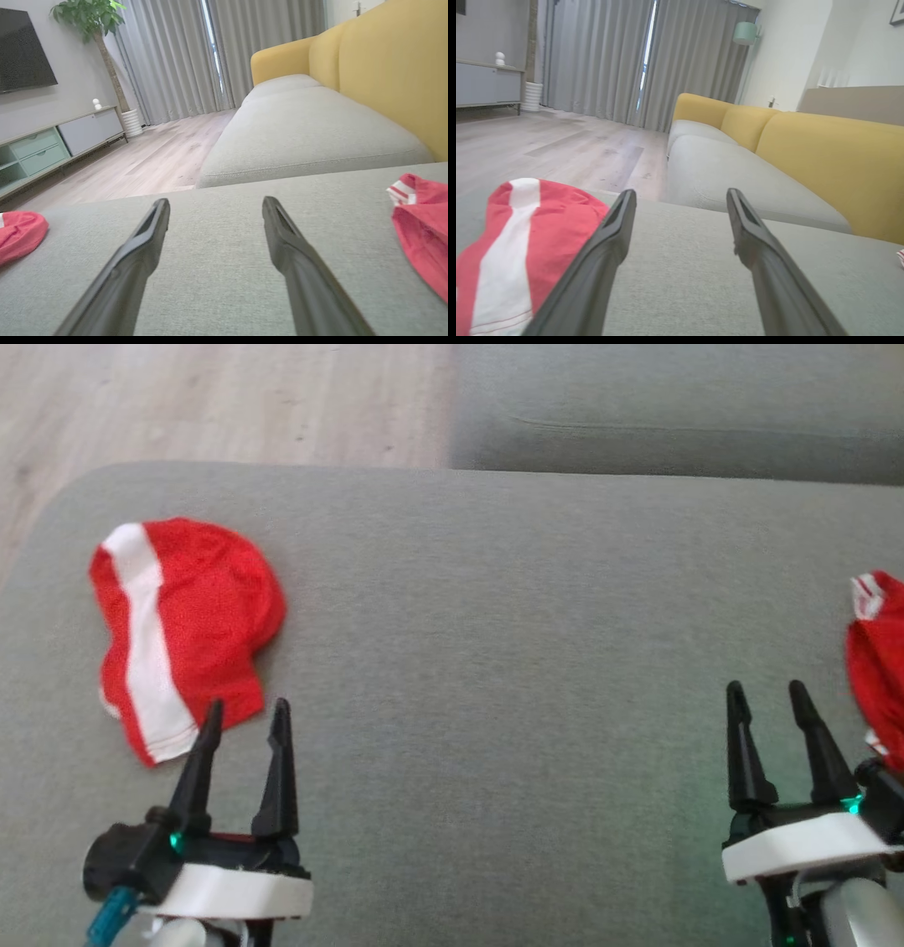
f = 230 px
Input: 2 metres — is the white ribbed pot located at (132, 123) closer than that to the camera? (yes/no)
Output: no
Input: 7 metres — is the leafy plant located at (89, 14) closer than that to the camera? (yes/no)
Output: yes
Input: 2 metres — is the point at (140, 70) closer than that to the camera? (yes/no)
Output: no
Input: 4 metres — is the long low cabinet located at (21, 154) closer than that to the camera? (yes/no)
Output: yes
Input: 0.8 metres — is the point at (7, 199) closer than that to the camera? (yes/no)
Output: no
Input: 0.091 metres — is the point at (186, 292) closer than that to the camera? (yes/no)
Output: no
